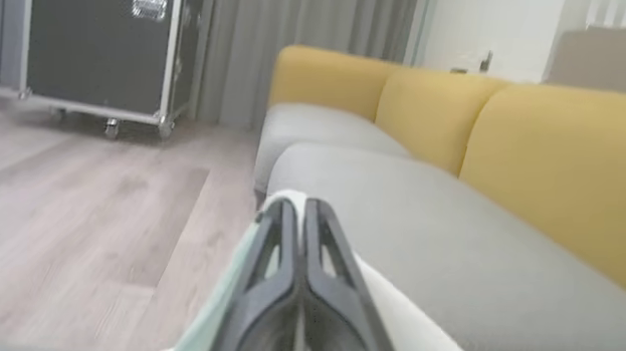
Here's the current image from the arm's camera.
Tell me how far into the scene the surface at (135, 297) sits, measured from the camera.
112cm
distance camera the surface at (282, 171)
131cm
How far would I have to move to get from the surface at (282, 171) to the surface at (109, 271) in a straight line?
51cm
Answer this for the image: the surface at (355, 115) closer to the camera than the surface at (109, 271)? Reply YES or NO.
NO
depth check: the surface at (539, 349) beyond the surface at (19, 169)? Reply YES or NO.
NO
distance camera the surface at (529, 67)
192cm
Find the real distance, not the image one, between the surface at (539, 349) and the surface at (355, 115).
202cm
